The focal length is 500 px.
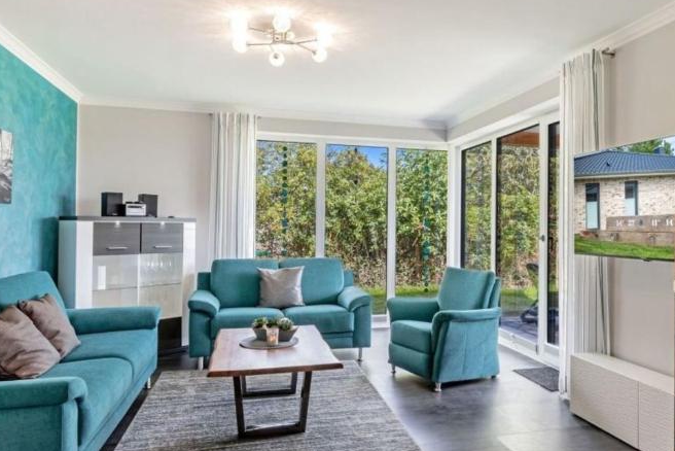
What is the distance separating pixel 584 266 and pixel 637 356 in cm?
67

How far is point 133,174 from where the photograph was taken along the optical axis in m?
5.52

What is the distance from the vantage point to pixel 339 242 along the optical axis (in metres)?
6.12

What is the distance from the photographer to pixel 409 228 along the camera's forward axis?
630cm

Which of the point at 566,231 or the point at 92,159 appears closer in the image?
the point at 566,231

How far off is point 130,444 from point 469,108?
4397 mm

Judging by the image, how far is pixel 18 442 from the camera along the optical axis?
2178mm

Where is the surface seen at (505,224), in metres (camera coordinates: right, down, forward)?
(1.81, -0.01, 5.24)

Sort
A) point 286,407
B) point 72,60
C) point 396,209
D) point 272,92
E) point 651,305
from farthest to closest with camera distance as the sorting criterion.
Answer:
point 396,209 > point 272,92 > point 72,60 > point 286,407 > point 651,305

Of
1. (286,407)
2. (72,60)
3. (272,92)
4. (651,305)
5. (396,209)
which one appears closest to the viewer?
(651,305)

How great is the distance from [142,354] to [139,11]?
7.27 feet

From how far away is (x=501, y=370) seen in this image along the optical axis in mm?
4375

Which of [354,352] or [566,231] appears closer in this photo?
[566,231]

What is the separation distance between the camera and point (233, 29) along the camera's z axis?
3354 millimetres

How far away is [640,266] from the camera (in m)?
3.02

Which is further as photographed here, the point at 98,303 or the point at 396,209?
the point at 396,209

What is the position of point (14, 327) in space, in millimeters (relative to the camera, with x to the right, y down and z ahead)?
(-1760, 563, 2969)

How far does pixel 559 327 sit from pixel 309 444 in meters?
2.23

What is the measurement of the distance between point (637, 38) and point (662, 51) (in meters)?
0.24

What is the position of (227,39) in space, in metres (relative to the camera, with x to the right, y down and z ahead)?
(-0.76, -1.31, 3.64)

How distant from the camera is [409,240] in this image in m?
6.31

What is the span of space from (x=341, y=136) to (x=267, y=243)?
1.53 metres

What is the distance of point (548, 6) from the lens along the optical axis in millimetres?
2860
